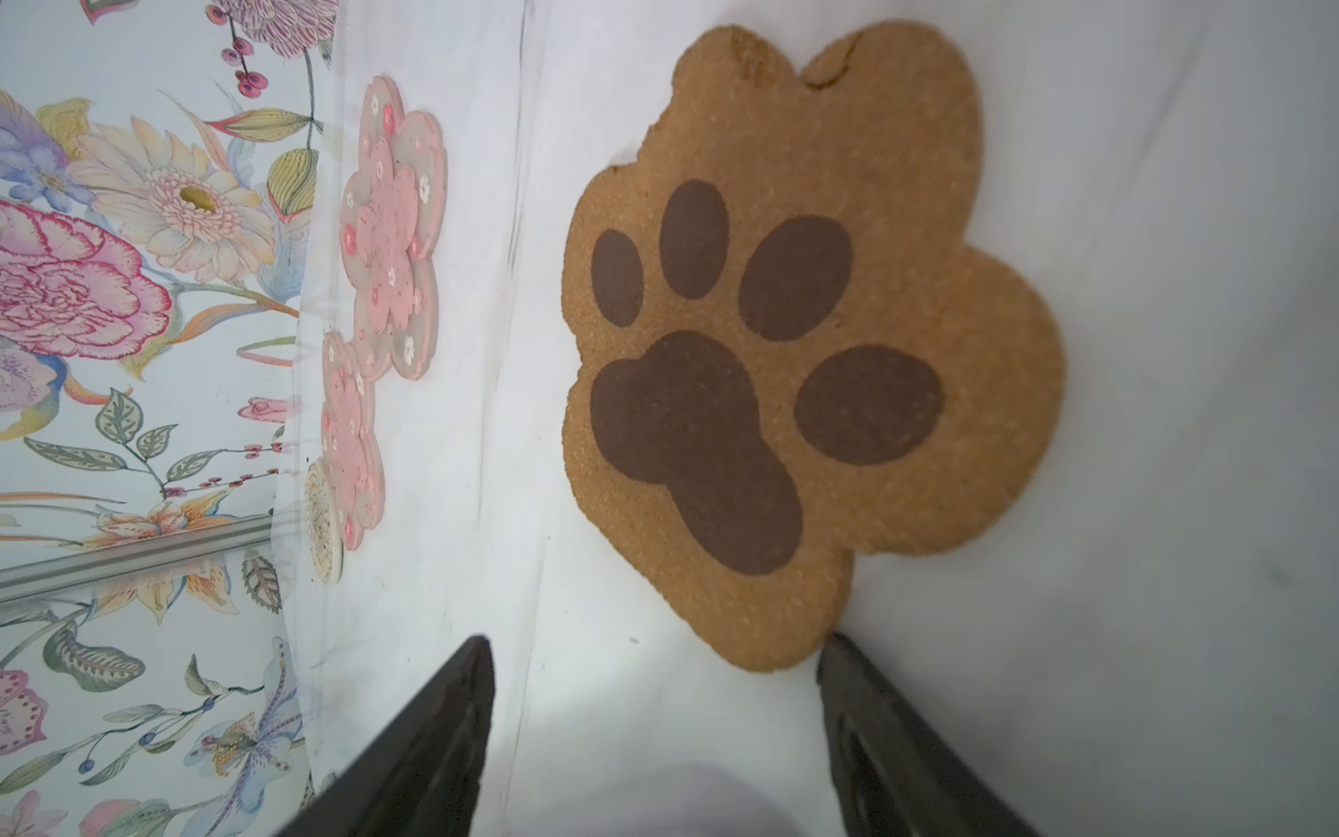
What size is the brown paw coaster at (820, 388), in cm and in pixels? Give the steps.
Real span: about 10.5 cm
Edge pixels: (693, 45), (862, 551)
Span in the image = sqrt((862 - 693)^2 + (551 - 45)^2) = 533 px
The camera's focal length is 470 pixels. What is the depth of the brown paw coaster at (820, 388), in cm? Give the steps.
Distance from the camera = focal length * real span / span in the image = 470 * 10.5 / 533 = 9.3 cm
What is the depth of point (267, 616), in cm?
70.4
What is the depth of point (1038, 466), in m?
0.070
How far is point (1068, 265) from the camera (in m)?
0.067
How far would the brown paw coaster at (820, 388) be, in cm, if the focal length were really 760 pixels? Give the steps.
Distance from the camera = focal length * real span / span in the image = 760 * 10.5 / 533 = 15.0 cm
